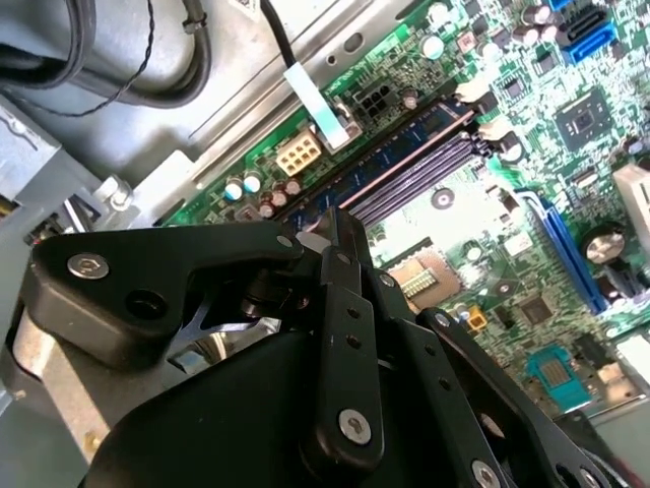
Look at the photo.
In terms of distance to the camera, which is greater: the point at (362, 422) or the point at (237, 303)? point at (237, 303)
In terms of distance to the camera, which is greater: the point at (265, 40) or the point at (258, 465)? point at (265, 40)
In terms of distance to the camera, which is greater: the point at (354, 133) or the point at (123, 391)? point at (354, 133)
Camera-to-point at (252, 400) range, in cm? 6.7
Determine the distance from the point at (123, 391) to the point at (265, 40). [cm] 16.1
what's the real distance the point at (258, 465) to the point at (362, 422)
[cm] 1.7
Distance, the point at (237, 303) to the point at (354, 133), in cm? 10.3
